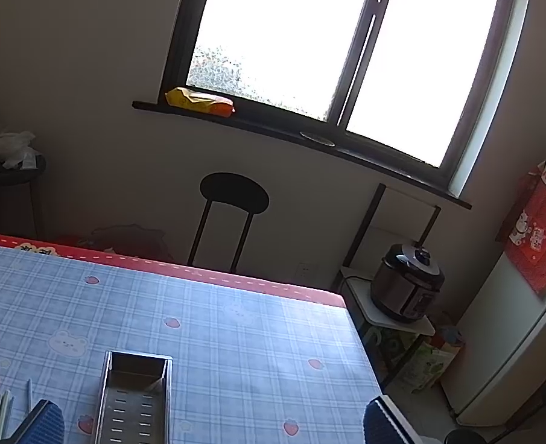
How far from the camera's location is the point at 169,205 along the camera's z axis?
1463 millimetres

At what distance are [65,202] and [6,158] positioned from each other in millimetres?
375

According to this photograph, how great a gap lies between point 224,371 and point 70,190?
44.77 inches

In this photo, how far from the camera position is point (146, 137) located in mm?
1334

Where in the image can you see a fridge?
(540, 328)

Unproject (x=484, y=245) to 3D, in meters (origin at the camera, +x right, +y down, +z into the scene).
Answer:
(1.194, 0.075, 1.849)

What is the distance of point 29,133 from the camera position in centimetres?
107.6

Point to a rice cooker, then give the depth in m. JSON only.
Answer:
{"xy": [407, 283], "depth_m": 1.399}

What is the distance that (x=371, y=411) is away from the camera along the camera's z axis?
99 millimetres

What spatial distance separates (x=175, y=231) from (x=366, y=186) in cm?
84.2

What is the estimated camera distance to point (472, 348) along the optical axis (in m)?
1.72

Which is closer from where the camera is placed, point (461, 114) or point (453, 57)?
point (453, 57)

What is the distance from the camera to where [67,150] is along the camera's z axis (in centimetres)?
127.6

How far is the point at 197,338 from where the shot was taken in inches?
23.91

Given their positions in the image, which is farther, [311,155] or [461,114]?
[461,114]

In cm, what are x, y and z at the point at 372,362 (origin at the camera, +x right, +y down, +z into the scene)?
(52.9, 69.1, 175.4)

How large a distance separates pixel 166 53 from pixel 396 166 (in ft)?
3.71

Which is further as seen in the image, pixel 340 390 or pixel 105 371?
pixel 340 390

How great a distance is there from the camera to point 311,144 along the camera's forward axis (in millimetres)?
1458
